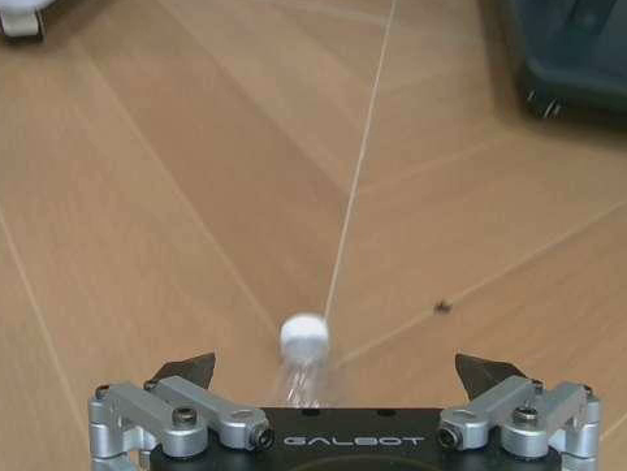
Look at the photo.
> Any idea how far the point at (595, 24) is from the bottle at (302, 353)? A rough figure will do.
55 cm.
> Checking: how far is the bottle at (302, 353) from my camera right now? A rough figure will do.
33 cm.
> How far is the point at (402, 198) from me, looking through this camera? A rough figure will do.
49 cm.
